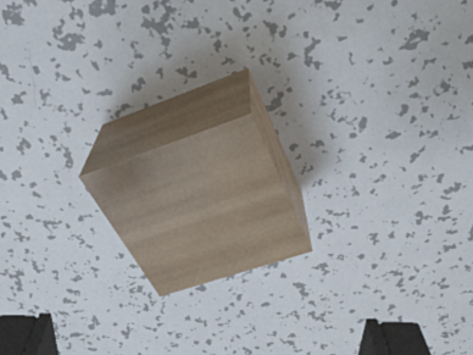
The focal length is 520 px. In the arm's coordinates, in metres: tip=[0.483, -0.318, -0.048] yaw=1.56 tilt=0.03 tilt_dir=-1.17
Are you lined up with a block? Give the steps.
Block: pixel (199, 186)
Going straight down, the gripper lands at: (214, 234)
Gap right in the picture ≈ -0.004 m
Gap up in the picture ≈ 0.016 m
Picture right, in the arm's axes = (cos(yaw), sin(yaw)) = (cos(1.56), sin(1.56)) = (0.011, 1.000)
Picture up, in the arm's axes = (-sin(yaw), cos(yaw)) = (-1.000, 0.011)
Move = gap right * picture right + gap up * picture up = -0.004 * (0.011, 1.000) + 0.016 * (-1.000, 0.011) = (-0.016, -0.004) m
Target = tip + move = (0.483, -0.318) + (-0.016, -0.004) = (0.467, -0.322) m
Length of the move = sqrt((-0.016)^2 + (-0.004)^2) = 0.016 m
Lined up (within 0.02 m)? 0.016 < 0.02, so yes
